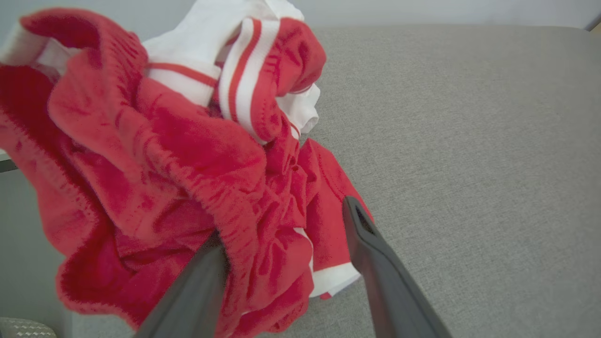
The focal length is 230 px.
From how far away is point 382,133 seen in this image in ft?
0.671

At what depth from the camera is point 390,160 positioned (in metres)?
0.192

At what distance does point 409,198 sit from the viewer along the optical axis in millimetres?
178

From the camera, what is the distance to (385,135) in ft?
0.667

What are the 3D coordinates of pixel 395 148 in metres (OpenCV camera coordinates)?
(0.084, -0.034, 0.198)

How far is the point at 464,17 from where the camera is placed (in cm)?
45.8

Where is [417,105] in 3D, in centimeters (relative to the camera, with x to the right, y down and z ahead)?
(11.8, -8.0, 22.4)

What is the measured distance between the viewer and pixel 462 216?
175mm

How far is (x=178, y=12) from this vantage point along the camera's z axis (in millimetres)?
352

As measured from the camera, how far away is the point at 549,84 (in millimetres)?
262

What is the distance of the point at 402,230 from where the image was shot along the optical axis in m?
0.168

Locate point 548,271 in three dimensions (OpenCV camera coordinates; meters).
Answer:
(0.191, 0.065, 0.162)
